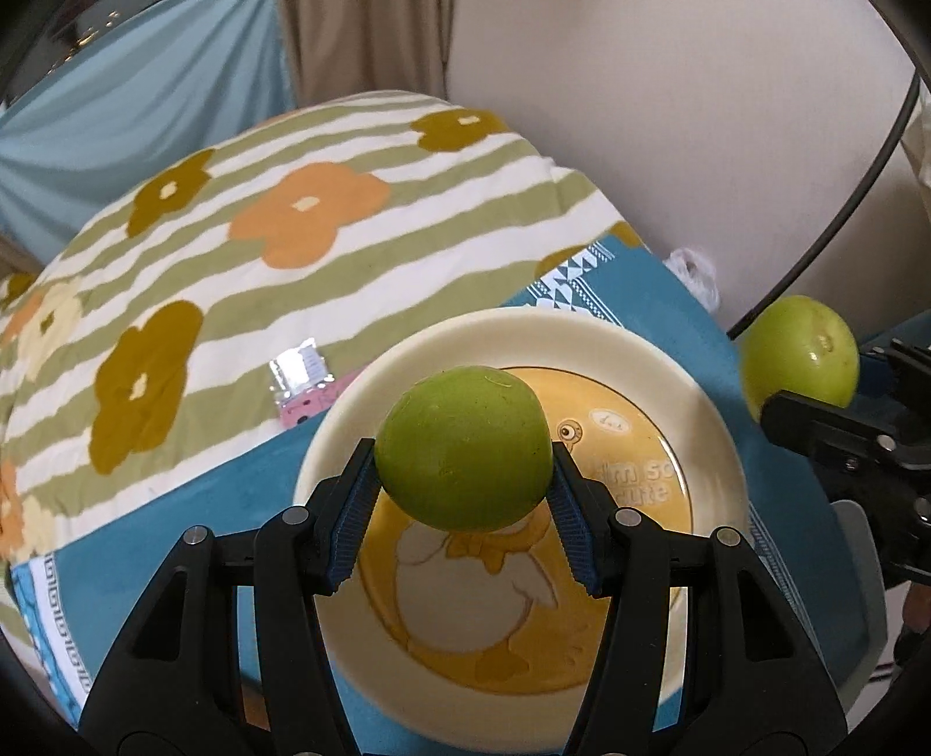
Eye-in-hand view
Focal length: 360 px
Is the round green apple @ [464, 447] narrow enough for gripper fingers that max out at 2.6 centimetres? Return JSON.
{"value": false}
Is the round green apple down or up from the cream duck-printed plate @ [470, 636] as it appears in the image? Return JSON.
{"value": "up"}
